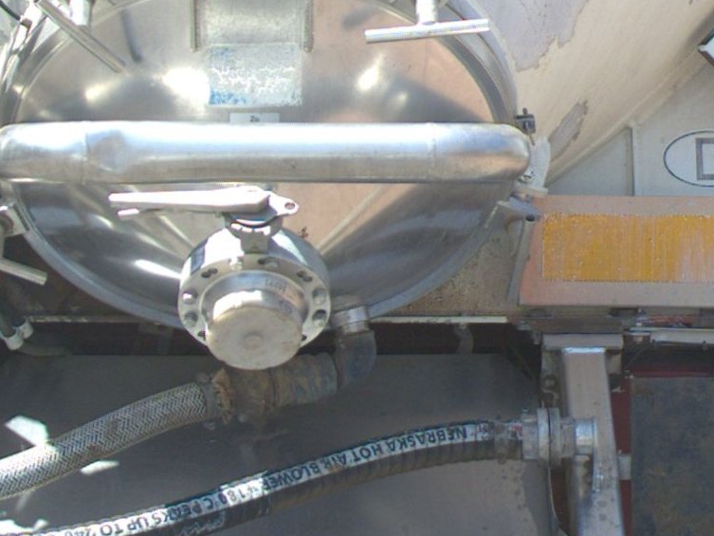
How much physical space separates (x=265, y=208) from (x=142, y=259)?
0.71 m

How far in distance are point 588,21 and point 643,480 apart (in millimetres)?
827

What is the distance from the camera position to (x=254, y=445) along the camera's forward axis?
18.2 feet

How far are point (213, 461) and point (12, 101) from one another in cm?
70

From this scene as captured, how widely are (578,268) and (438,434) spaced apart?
15.4 inches

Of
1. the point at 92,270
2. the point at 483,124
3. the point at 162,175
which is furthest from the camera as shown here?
the point at 92,270

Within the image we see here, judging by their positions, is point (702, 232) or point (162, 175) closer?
point (162, 175)

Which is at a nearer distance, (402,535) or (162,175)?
(162,175)

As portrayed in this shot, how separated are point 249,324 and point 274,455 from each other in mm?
652

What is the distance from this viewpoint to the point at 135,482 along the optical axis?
5471 millimetres

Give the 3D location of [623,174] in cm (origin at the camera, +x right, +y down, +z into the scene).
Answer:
(48, -17, 579)

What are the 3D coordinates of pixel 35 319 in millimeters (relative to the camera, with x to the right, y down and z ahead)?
(-562, 88, 5689)

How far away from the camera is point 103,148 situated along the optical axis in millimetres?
5267

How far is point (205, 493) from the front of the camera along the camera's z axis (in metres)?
5.62

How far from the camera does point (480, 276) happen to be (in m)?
5.56

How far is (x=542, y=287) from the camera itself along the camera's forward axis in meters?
5.37

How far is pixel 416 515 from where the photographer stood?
565cm

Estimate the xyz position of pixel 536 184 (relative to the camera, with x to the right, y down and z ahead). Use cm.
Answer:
(26, -12, 479)

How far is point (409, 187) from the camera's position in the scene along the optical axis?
195 inches

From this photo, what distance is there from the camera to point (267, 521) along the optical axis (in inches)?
226

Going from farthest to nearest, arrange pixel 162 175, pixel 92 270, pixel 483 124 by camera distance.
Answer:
pixel 92 270, pixel 483 124, pixel 162 175

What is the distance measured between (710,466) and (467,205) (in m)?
0.77

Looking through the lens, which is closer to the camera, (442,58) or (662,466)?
(442,58)
